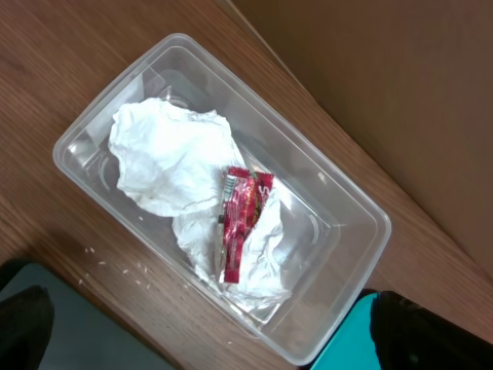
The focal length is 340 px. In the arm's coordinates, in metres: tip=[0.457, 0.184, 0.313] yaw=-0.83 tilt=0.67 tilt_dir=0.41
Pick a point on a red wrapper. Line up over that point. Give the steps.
Red wrapper: at (248, 185)
Going straight down, the gripper lands at: (146, 257)
Error right in the image ≈ 0.112 m
Error up in the image ≈ 0.086 m
Image right, in the arm's axes = (cos(yaw), sin(yaw)) = (cos(-0.83), sin(-0.83)) = (0.675, -0.738)
Image up, in the arm's axes = (-sin(yaw), cos(yaw)) = (0.738, 0.675)
Move = error right × image right + error up × image up = 0.112 × (0.675, -0.738) + 0.086 × (0.738, 0.675) = (0.139, -0.025) m
New position = tip + move = (0.457, 0.184) + (0.139, -0.025) = (0.596, 0.159) m
Distance to move = √(0.139² + (-0.025)²) = 0.141 m
Lined up before moving (within 0.02 m)? 0.141 ≥ 0.02, so no
